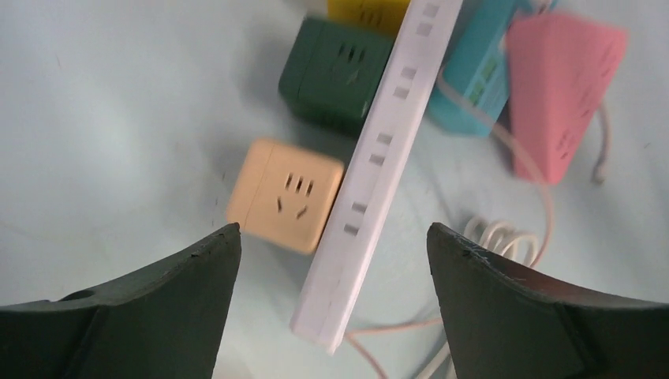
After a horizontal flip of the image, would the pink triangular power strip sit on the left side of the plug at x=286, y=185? yes
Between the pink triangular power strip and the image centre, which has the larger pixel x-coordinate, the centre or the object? the object
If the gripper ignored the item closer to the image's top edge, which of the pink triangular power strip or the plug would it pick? the plug
